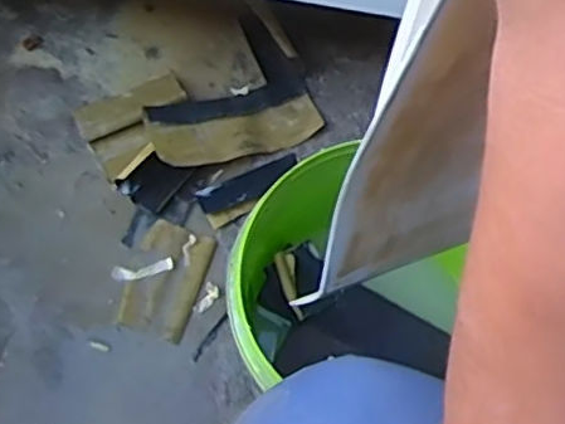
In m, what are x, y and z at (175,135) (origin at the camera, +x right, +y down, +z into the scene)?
(-0.137, -0.098, 0.936)

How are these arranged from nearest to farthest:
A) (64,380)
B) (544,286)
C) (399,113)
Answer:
(544,286) < (399,113) < (64,380)

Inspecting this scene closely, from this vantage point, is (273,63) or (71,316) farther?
(273,63)

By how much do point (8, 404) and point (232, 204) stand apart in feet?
1.147

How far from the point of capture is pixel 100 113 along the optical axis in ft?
3.134

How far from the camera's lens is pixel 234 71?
1.011 metres

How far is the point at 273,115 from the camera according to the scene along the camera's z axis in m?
0.981

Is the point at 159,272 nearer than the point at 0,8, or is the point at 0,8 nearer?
the point at 159,272

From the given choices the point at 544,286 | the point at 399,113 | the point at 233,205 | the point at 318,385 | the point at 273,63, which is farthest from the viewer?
the point at 273,63

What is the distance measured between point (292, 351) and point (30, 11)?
2.020 ft

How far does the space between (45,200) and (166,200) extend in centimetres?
14.8

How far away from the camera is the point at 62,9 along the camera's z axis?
1.016m

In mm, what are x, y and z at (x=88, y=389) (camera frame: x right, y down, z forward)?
(-216, 197, 806)

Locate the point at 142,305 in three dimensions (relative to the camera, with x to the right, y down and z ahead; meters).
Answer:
(-0.166, 0.110, 0.863)

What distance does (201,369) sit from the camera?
2.748ft

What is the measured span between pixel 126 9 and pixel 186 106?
181mm

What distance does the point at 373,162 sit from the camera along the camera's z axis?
1.216 feet

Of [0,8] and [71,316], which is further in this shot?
[0,8]

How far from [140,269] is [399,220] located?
49.6 cm

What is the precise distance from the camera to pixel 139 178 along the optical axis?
92.1 cm

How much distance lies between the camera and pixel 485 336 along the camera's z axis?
23.2 cm

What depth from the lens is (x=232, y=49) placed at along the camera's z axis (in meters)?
1.027

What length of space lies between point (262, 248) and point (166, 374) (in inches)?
8.18
